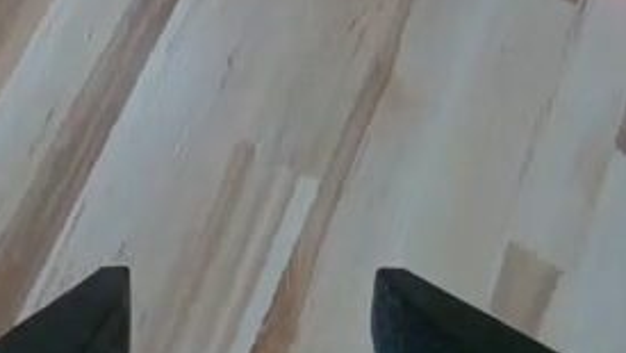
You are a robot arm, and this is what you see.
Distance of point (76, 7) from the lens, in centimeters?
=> approximately 27.9cm
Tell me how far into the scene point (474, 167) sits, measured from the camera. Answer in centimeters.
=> approximately 34.6cm
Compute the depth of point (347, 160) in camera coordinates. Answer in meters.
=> approximately 0.319m
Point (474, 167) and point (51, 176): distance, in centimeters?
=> approximately 18.7cm
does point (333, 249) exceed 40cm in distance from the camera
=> no
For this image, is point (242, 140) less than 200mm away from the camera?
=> no
